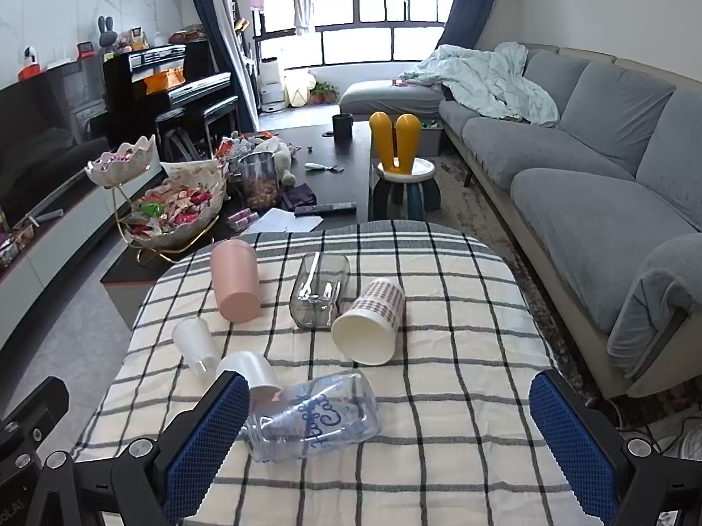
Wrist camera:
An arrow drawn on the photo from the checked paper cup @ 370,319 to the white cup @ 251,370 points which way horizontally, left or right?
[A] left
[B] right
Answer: [A]
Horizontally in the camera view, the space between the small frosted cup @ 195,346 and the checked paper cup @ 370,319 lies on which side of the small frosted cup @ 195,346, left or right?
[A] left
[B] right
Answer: [B]
